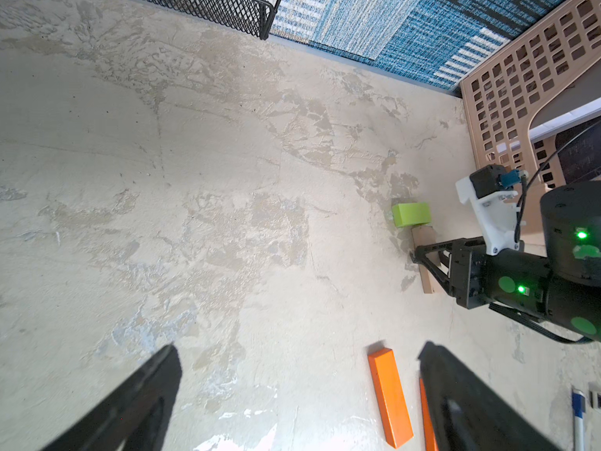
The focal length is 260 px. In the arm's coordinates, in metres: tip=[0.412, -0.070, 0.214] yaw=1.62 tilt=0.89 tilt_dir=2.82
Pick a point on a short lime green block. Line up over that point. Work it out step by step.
Short lime green block: pixel (411, 213)
Where the gripper would land: (231, 329)
Offset right in the image ~ 0.236 m
Offset up in the image ~ 0.139 m
Image right, in the arm's axes = (cos(yaw), sin(yaw)) = (cos(1.62), sin(1.62)) = (-0.049, 0.999)
Image up, in the arm's axes = (-sin(yaw), cos(yaw)) = (-0.999, -0.049)
Move = offset right * image right + offset up * image up = 0.236 * (-0.049, 0.999) + 0.139 * (-0.999, -0.049) = (-0.150, 0.229) m
Goal = tip + move = (0.412, -0.070) + (-0.150, 0.229) = (0.262, 0.159) m
Length of the move = sqrt((-0.150)**2 + 0.229**2) = 0.274 m
Lined up before the move (within 0.02 m)? 0.274 >= 0.02, so no
